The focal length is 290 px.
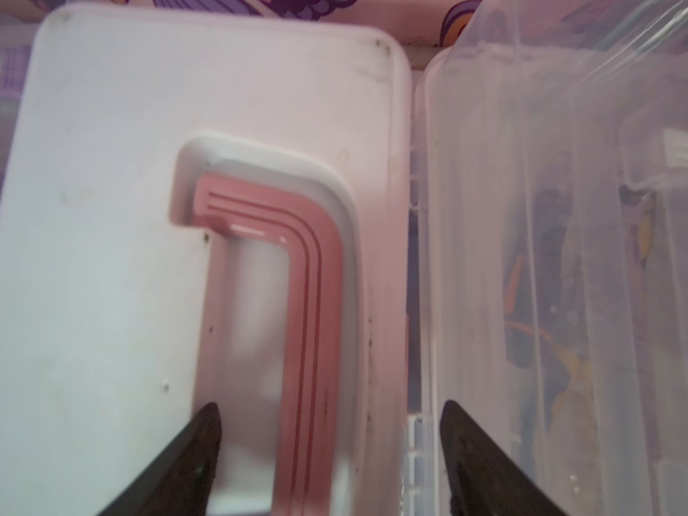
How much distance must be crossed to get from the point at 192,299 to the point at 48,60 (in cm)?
9.2

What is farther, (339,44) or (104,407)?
(339,44)

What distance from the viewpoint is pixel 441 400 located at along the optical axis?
177mm

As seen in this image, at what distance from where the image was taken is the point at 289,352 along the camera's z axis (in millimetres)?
94

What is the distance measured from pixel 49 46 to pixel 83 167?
0.142ft

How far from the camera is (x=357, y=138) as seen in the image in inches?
4.11

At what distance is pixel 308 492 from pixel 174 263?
3.09 inches

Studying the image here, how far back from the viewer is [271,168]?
0.105 metres

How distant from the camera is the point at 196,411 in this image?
9.1cm

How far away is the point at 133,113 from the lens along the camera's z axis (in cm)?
9.6

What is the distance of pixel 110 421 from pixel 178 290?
0.041 metres

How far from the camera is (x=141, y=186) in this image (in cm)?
9.4

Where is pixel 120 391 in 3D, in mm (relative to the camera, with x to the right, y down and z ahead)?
(-69, 38, 87)

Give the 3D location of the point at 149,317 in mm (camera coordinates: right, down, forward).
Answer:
(-62, 18, 90)

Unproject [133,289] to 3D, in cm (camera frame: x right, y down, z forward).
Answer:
(-6.8, 0.9, 9.1)

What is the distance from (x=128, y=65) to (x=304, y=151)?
0.220 feet

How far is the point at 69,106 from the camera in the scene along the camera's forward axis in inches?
3.68

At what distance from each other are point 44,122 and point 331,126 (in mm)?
97

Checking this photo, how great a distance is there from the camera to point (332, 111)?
0.343 ft
